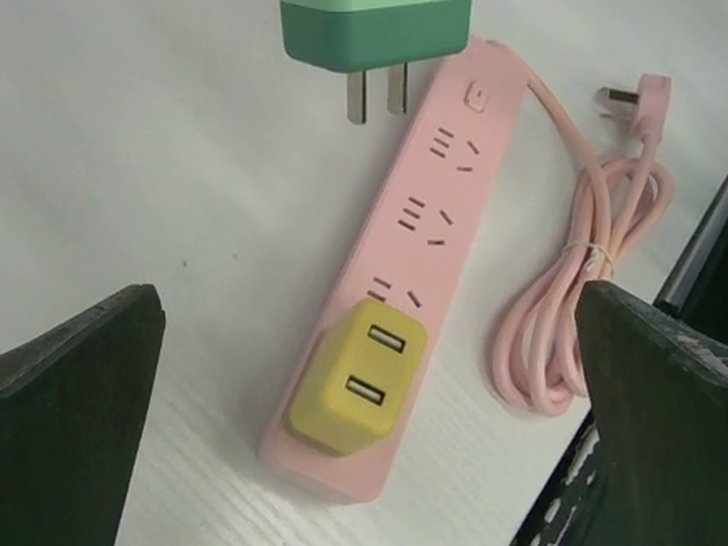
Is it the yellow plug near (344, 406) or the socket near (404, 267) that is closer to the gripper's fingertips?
The yellow plug.
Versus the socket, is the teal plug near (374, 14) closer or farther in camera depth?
Closer.
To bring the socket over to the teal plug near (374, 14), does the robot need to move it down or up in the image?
Up.
